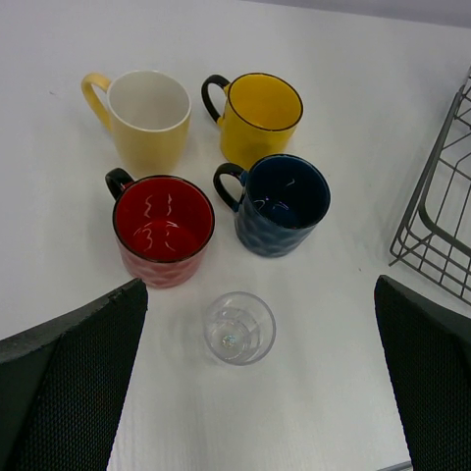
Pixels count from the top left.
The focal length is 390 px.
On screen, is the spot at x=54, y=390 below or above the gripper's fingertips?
below
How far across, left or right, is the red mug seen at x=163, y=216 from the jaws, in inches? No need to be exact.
left: 4 in
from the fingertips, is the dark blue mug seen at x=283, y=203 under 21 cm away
no
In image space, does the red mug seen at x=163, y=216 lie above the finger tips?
yes
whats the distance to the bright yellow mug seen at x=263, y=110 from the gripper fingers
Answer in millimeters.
approximately 378 mm
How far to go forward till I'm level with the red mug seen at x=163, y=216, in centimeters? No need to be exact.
approximately 20 cm
